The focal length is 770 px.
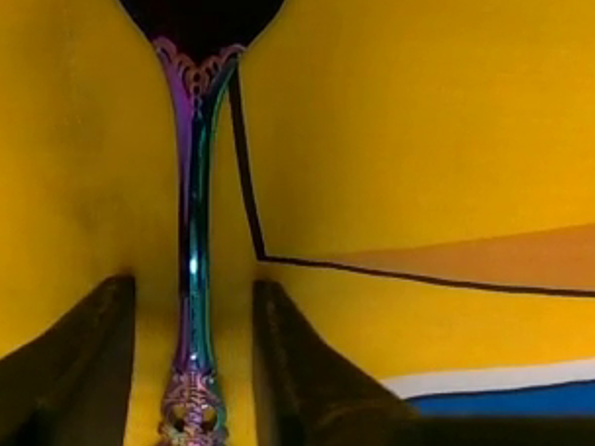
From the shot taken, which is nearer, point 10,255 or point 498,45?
point 498,45

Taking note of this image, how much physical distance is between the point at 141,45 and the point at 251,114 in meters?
0.02

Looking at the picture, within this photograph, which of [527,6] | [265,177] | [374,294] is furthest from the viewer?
[374,294]

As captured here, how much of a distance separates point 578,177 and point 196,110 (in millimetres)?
61

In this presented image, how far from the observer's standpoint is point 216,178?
4.95 inches

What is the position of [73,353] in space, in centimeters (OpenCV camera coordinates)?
(-3.6, 2.1, 11.9)

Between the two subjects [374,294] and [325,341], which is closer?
[325,341]

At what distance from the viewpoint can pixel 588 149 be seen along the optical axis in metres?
0.12

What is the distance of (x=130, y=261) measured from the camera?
14.0 cm

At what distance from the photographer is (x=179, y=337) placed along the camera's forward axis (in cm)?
15.3

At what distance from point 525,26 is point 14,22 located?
2.80 inches

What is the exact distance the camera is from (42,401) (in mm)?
95

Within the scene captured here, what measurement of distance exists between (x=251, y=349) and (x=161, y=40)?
0.07 m

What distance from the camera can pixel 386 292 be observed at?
0.477ft

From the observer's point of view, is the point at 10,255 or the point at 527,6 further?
the point at 10,255

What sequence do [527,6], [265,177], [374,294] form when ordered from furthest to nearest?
[374,294]
[265,177]
[527,6]

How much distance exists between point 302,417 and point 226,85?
0.05 m

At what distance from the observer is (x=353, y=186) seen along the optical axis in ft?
0.42

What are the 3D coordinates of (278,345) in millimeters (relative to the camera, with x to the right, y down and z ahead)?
(-3, 19, 119)

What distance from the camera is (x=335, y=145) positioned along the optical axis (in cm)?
12.1

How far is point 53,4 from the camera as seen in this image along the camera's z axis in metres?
0.10

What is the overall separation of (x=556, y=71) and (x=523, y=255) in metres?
0.04

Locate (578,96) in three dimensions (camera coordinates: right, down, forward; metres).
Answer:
(0.040, -0.018, 0.115)
